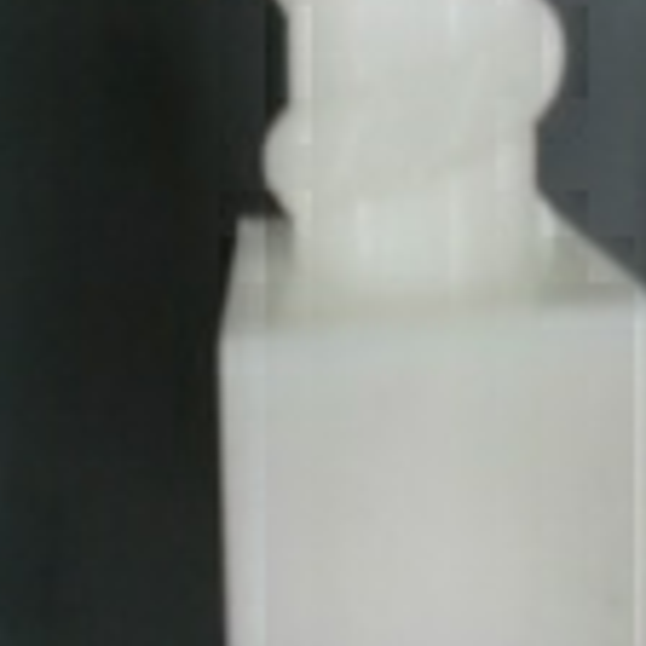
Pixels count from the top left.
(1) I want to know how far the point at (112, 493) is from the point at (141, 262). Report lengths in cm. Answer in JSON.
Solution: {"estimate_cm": 2.1}
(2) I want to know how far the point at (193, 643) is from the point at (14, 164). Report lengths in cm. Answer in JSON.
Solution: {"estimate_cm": 5.0}
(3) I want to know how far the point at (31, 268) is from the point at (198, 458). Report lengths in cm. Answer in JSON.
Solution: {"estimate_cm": 3.0}
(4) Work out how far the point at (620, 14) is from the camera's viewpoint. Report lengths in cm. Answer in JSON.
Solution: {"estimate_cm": 13.6}
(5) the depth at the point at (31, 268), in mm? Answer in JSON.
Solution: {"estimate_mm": 139}
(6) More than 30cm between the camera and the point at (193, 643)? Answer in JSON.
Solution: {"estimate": false}
